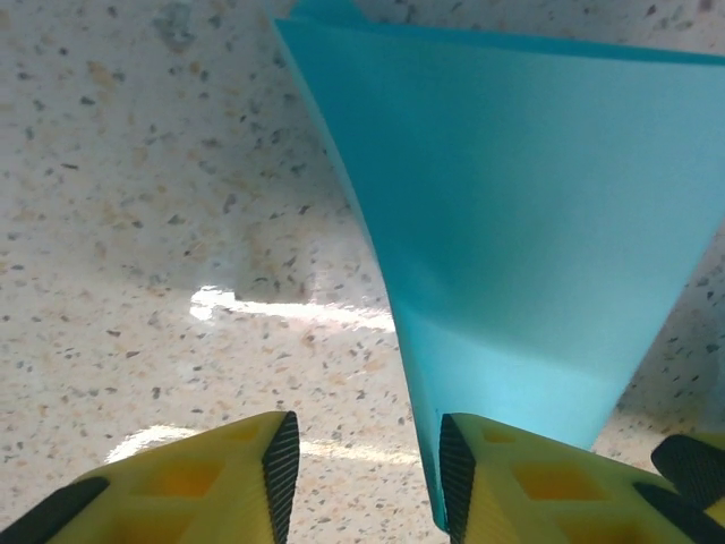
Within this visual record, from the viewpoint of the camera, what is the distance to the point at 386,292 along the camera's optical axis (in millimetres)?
118

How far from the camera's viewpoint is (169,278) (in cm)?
11.1

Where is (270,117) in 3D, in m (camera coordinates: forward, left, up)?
(0.096, 0.020, 0.033)

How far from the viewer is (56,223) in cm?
10.2

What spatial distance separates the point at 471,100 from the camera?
0.097 meters

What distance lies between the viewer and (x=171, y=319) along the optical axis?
0.116 m

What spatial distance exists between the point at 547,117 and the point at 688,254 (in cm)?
5.9

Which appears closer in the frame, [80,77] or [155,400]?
[80,77]

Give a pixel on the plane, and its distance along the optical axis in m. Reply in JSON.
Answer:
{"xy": [510, 227], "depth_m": 0.111}

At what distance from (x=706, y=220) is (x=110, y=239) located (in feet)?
0.498

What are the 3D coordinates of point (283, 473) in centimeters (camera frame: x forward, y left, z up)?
(8.2, 1.5, -3.7)

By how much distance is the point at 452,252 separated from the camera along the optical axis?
4.42 inches

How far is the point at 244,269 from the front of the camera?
111 millimetres

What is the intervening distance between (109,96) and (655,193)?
130 mm

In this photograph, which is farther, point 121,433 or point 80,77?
point 121,433

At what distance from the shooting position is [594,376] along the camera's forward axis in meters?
0.136

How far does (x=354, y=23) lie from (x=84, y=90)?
0.188ft
